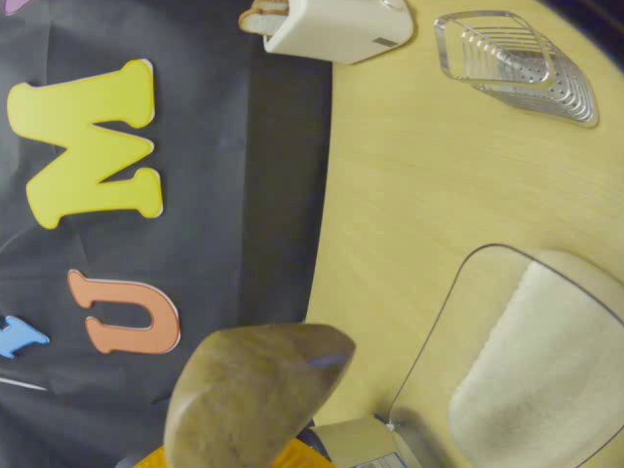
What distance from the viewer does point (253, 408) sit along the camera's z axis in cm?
6.0

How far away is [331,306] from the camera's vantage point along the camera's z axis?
0.72 meters

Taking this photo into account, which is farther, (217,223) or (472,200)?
(217,223)

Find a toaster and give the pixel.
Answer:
(331, 15)

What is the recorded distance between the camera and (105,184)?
0.53 metres

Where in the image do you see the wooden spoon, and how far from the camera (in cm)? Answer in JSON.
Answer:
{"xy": [243, 415], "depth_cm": 5.9}

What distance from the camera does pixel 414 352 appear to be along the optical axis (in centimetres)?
42.8

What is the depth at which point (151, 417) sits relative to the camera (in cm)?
83.3

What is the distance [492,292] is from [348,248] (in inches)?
13.98

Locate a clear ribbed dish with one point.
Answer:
(516, 68)

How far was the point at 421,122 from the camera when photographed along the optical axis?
0.41m

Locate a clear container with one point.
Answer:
[540, 385]

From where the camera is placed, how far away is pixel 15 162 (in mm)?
428

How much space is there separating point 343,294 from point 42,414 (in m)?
1.14

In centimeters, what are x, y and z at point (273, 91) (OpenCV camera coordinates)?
(-4.9, -30.5, 54.6)

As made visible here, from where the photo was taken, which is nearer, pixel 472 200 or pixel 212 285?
pixel 472 200

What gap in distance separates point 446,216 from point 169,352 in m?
0.84

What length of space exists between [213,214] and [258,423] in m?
0.62

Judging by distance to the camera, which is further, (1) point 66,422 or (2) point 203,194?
(1) point 66,422

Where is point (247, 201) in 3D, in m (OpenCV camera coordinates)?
(-0.127, -0.078, 0.644)

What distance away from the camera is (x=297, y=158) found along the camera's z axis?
637 mm
